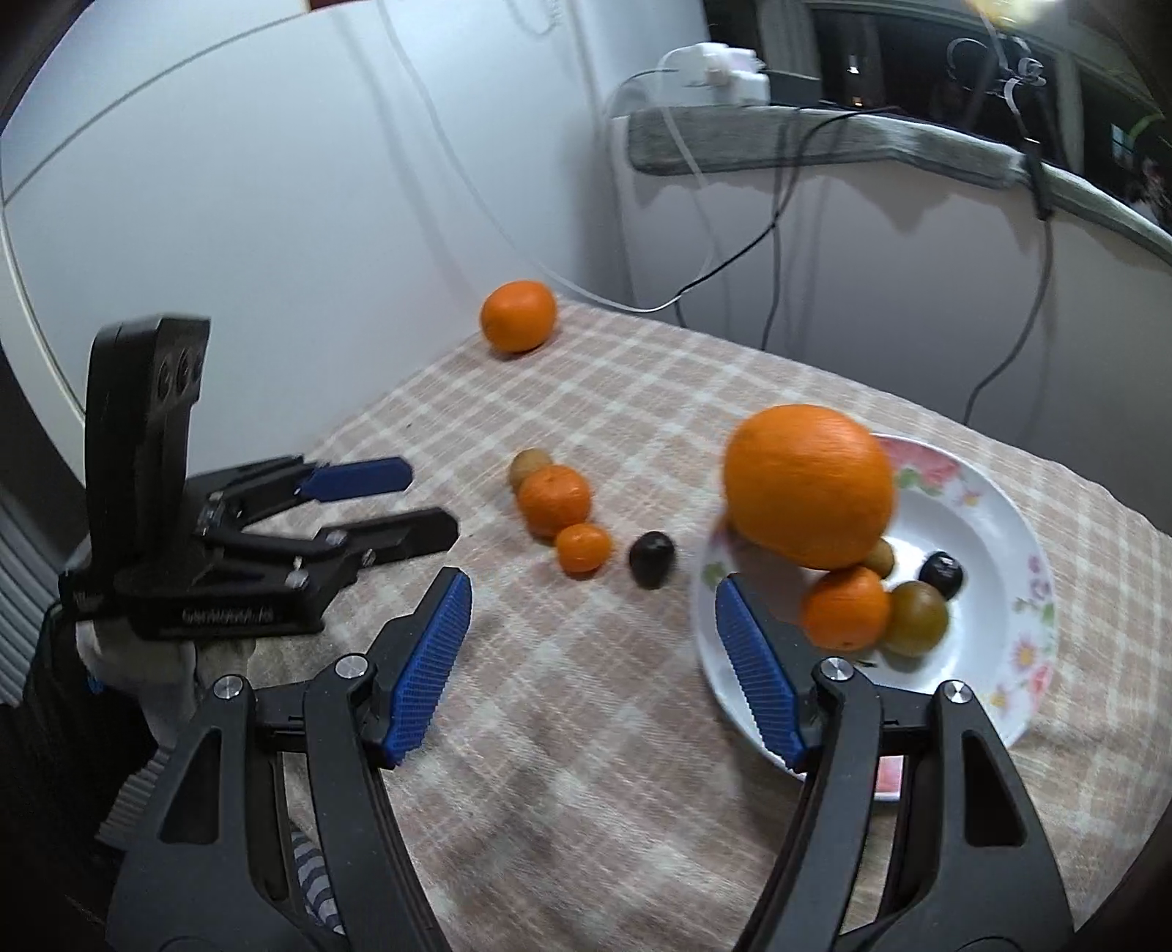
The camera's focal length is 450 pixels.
Ranking the dark round fruit at x=653, y=553 and the brownish-green fruit at x=917, y=622 by depth, the farther comes out as the dark round fruit.
The true width of the dark round fruit at x=653, y=553 is 2.2 cm.
Measured point to point, the dark round fruit at x=653, y=553 and the brownish-green fruit at x=917, y=622 are 12.4 cm apart.
